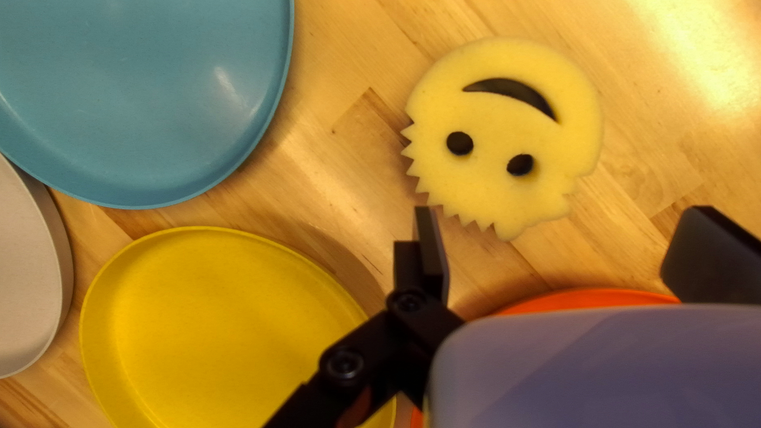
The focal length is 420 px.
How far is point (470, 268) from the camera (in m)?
0.28
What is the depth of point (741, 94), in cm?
22.5
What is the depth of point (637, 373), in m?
0.07
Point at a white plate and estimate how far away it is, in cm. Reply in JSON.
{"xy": [35, 253], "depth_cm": 33.7}
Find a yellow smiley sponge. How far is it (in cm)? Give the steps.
Pixel: (503, 132)
Edges: (452, 215), (551, 49)
Span in the image = sqrt((551 - 452)^2 + (215 - 49)^2) = 193 px
True span: about 9.4 cm
Distance from the camera = focal length * true span / span in the image = 420 * 9.4 / 193 = 20.5 cm
